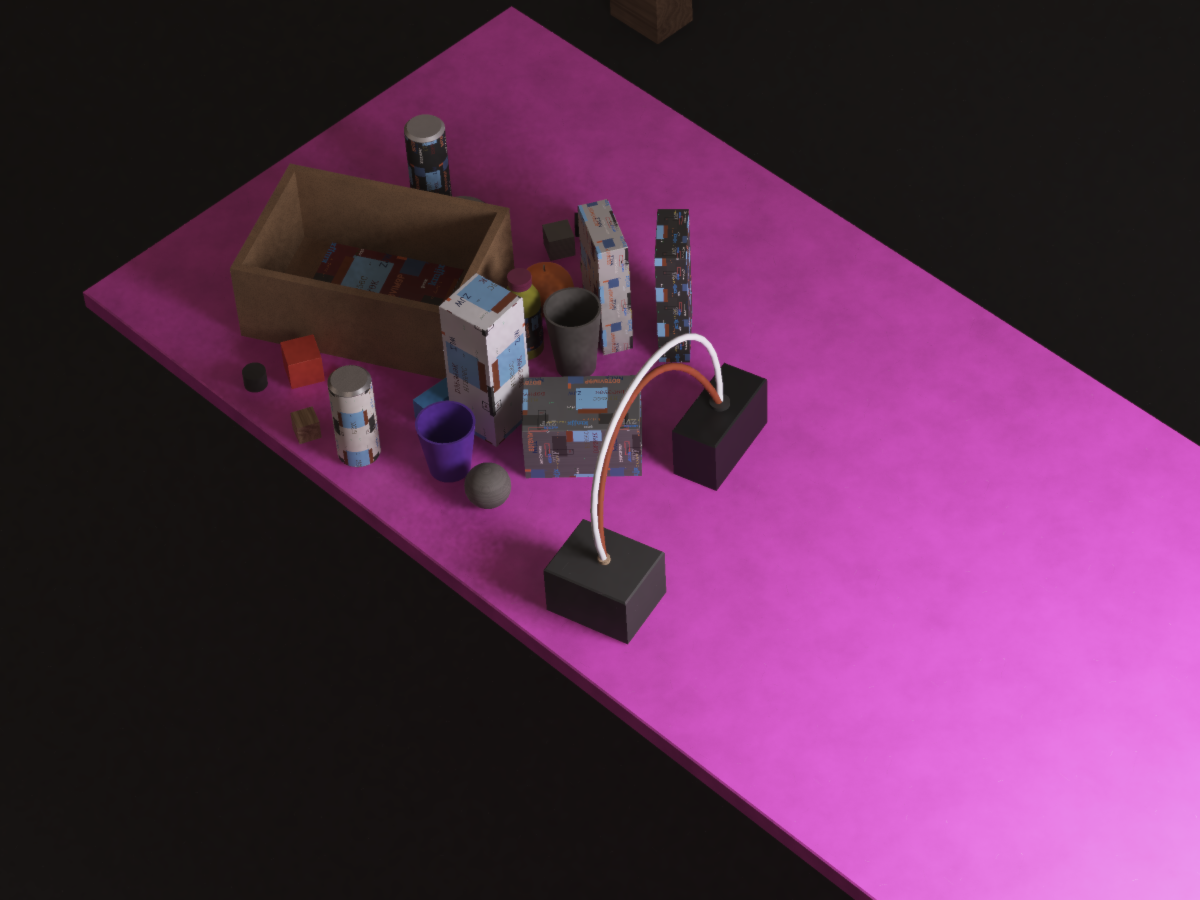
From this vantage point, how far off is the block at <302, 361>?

Roughly 14.2 feet.

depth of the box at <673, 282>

Roughly 14.0 feet.

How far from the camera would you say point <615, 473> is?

Roughly 13.9 feet.

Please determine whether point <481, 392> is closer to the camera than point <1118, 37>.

Yes.

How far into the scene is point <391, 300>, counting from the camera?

Roughly 14.1 feet.

